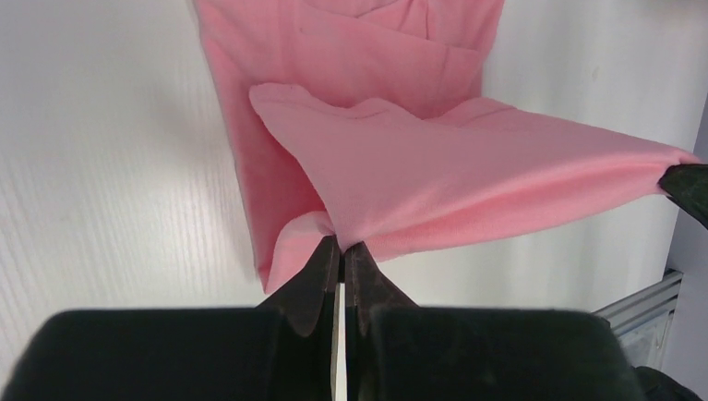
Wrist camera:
> i need the depth for the spot at pixel (468,165)
(a) 363 mm (b) 168 mm
(b)
> From where this photo was taken, how far away is the spot at pixel (392,57)?
(a) 1251 mm (b) 311 mm (c) 495 mm (d) 787 mm
(b)
> Next, the distance between the spot at pixel (26,50) and the spot at pixel (317,51).
(a) 169 mm (b) 98 mm
(a)
